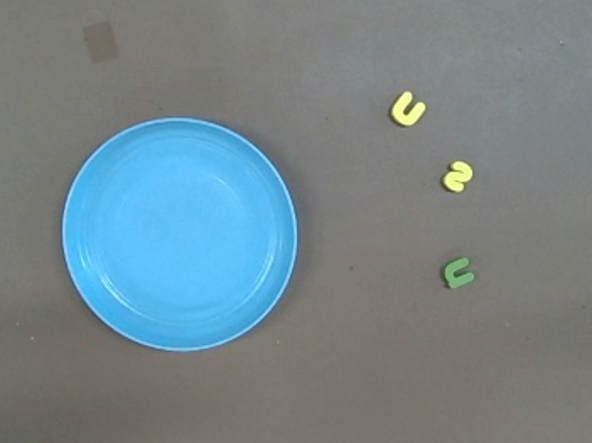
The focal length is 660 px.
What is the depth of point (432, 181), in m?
0.575
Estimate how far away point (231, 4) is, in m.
0.538
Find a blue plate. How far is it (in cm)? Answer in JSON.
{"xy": [177, 214], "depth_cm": 56.8}
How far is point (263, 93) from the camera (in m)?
0.555
